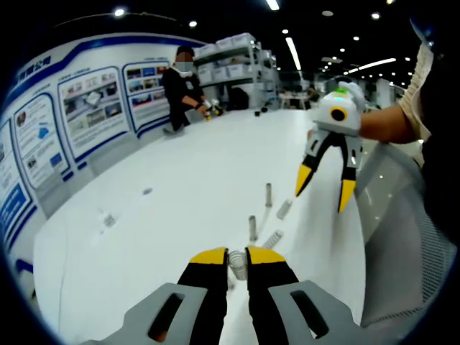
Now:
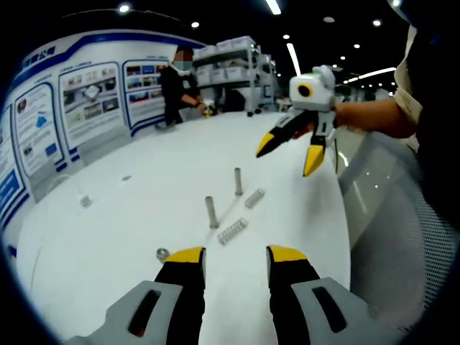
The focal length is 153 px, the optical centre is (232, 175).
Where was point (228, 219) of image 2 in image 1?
[264, 231]
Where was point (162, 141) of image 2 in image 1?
[175, 147]
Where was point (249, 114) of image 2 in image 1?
[256, 114]
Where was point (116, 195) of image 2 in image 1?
[141, 211]
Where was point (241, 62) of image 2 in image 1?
[241, 58]
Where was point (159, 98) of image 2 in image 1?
[162, 100]
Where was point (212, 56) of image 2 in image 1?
[212, 54]
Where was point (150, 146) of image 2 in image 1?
[163, 153]
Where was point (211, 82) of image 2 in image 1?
[213, 80]
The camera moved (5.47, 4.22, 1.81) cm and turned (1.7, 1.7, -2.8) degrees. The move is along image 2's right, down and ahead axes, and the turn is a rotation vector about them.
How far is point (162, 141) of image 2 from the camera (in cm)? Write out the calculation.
Same point in image 1: (175, 147)
Lens distortion: too large to triangulate
Depth by eye ≈ 77.8 cm
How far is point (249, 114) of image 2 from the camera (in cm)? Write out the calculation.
Same point in image 1: (256, 114)
Lens distortion: too large to triangulate
Depth by eye ≈ 126.1 cm
